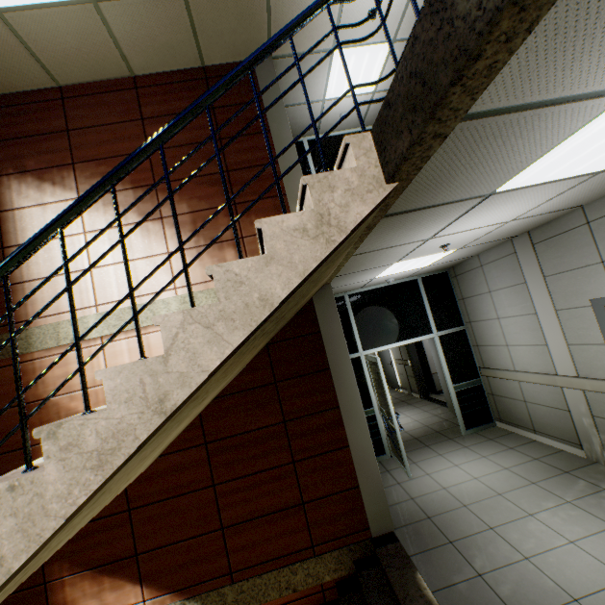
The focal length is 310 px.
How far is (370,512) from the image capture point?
383cm

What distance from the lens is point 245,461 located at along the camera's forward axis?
3.84m

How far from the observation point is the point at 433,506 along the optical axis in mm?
4098

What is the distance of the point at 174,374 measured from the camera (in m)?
1.35

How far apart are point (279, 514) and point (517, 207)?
4315 millimetres

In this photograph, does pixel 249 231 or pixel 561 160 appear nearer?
pixel 561 160

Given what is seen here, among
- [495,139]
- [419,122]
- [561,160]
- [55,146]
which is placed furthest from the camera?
[55,146]

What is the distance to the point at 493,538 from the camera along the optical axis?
3.31 m

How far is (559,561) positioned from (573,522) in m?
0.64

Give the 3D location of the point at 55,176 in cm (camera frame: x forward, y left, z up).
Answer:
(416, 333, 169)

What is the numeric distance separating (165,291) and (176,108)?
269 centimetres

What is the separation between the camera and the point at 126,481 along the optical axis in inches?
98.4

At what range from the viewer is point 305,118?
6130 mm

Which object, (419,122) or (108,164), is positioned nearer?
(419,122)

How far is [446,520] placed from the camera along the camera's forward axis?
12.3 feet

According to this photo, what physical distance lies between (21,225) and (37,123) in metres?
1.47

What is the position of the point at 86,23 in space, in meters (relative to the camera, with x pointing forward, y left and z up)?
(3.68, 2.57, 3.32)

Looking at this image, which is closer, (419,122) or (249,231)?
(419,122)

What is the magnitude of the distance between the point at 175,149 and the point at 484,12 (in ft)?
14.6

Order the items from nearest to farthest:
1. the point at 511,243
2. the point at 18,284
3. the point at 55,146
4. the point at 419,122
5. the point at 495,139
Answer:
the point at 419,122 → the point at 495,139 → the point at 18,284 → the point at 55,146 → the point at 511,243

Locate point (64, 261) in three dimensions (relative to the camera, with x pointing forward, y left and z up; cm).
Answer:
(148, 113, 20)

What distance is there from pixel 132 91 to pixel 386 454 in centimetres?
731

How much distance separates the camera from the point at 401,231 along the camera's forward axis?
2803 millimetres
